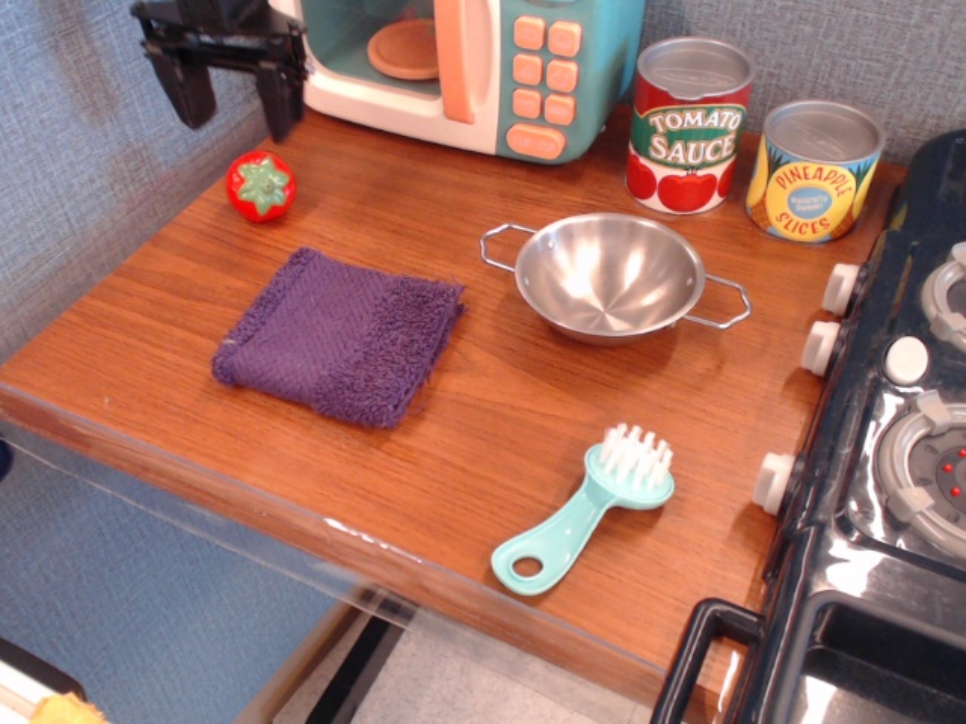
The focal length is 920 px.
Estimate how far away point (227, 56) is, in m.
0.49
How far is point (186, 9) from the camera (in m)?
0.47
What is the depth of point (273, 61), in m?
0.48
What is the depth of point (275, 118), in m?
0.50
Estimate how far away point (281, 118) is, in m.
0.50
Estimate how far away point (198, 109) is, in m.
0.53
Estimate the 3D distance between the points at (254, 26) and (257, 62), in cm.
2.0
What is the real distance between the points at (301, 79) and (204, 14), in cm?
5.6
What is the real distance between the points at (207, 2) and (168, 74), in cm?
5.7
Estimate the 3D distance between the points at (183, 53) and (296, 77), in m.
0.07
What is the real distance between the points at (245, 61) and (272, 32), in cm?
3.0
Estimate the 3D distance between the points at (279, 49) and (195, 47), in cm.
5.5
